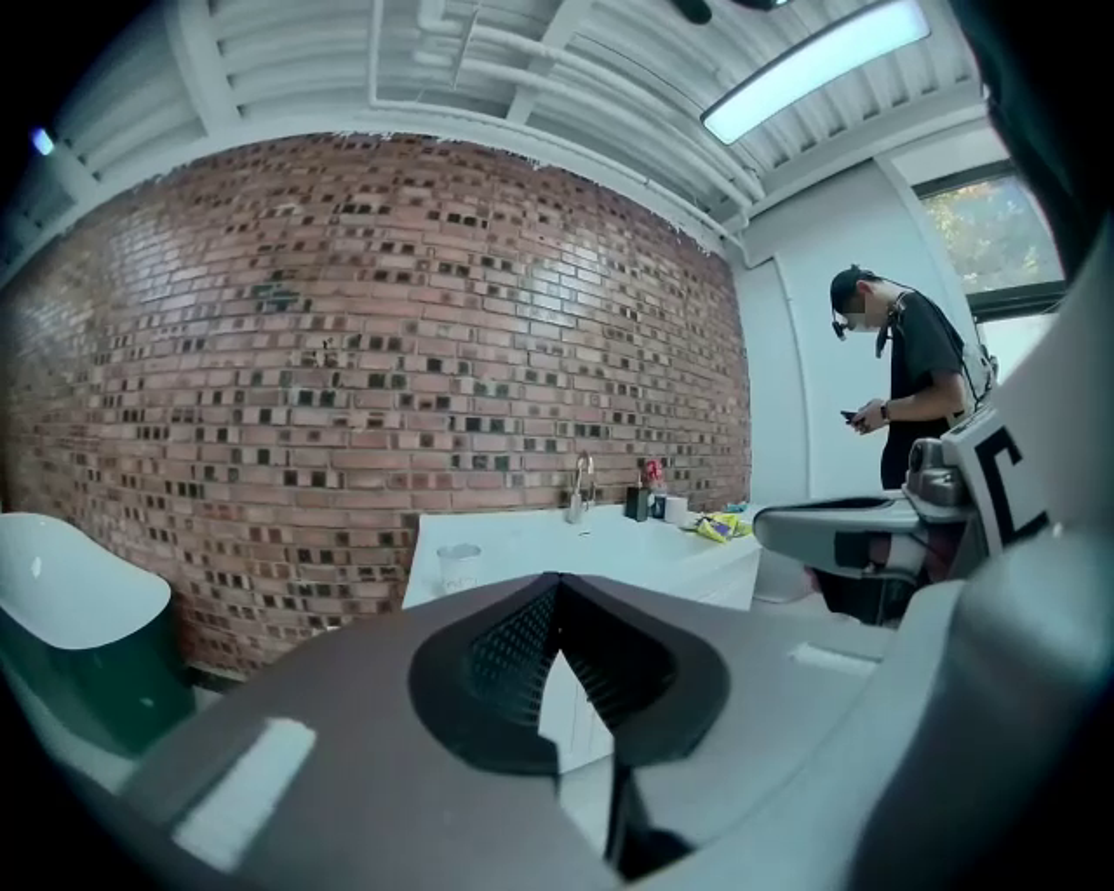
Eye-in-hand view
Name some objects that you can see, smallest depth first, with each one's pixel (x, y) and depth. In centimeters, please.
- clear plastic cup: [460, 564], 39.5 cm
- yellow sponge packet: [719, 528], 73.4 cm
- silver faucet: [578, 505], 88.7 cm
- white cup: [676, 512], 93.3 cm

